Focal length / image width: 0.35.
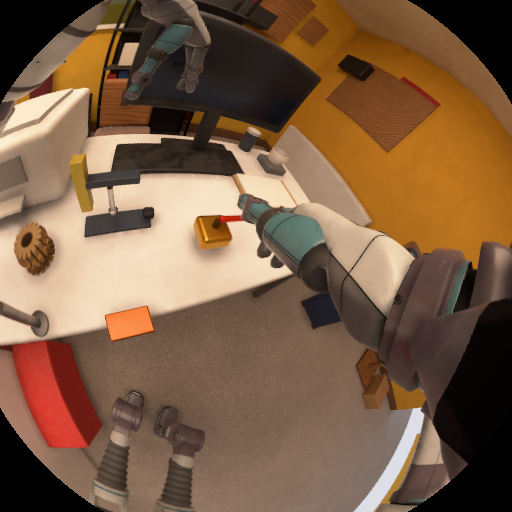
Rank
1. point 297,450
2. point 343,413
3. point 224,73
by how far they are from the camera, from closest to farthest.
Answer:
point 224,73
point 297,450
point 343,413

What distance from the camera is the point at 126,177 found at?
24.9 cm

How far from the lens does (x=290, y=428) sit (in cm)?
87.7

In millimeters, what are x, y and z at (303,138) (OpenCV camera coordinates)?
(615, -1522, 1924)

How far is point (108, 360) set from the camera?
2.029 ft

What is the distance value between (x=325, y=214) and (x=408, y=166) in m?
2.034

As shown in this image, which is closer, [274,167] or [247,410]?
[274,167]

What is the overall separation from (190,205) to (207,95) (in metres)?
0.371

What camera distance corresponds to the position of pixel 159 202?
1.428 ft

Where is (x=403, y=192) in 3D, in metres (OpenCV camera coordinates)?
(1.494, -0.643, 1.304)

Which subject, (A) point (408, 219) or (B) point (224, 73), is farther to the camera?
(A) point (408, 219)

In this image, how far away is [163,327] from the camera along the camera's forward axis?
0.886 meters

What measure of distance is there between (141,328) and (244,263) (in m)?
0.309

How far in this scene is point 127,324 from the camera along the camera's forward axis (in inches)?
9.57

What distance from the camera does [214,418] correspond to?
738 millimetres

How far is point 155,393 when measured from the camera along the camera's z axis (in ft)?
2.193

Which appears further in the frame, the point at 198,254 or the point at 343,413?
the point at 343,413

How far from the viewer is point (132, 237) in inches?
13.99

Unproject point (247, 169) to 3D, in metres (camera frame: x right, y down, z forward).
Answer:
(-0.038, -0.382, 0.729)

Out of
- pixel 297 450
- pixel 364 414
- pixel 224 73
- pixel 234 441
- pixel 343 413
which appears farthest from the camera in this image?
pixel 364 414

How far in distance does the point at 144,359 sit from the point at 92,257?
2.526ft

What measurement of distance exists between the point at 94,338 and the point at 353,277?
1.174 metres

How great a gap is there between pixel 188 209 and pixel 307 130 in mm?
2409
